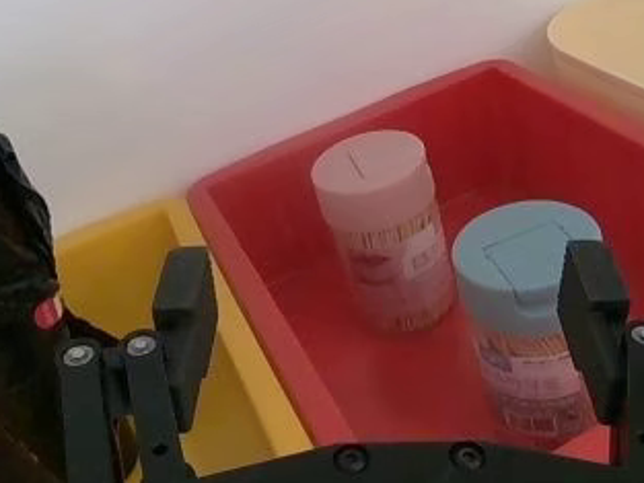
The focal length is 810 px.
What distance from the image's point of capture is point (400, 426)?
332mm

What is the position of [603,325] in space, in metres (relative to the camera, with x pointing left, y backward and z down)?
(-0.055, -0.157, 0.017)

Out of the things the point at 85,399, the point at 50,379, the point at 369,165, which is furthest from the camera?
the point at 369,165

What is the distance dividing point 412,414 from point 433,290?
58 millimetres

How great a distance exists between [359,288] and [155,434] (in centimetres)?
22.8

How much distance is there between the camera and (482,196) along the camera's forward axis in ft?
1.451

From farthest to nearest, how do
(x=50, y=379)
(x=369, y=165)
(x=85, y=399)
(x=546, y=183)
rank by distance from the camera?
(x=546, y=183) > (x=369, y=165) > (x=50, y=379) > (x=85, y=399)

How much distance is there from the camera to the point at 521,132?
41.8 cm

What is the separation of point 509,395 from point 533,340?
32mm

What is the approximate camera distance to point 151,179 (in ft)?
1.252

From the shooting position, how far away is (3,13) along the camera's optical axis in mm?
329

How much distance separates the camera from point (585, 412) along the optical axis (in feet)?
0.932

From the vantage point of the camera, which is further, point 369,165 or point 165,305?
point 369,165

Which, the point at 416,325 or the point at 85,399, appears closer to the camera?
the point at 85,399

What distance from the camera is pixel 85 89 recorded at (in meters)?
0.354

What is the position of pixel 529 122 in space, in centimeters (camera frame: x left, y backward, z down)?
(-10.6, -40.6, -6.1)

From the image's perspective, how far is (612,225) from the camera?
36.4cm

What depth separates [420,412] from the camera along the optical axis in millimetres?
337

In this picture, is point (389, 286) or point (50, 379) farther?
point (389, 286)

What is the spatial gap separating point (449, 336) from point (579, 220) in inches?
4.46

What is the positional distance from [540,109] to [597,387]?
0.869 ft

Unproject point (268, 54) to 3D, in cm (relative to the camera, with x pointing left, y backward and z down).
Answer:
(2.5, -38.5, -8.9)

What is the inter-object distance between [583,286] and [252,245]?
0.250 m
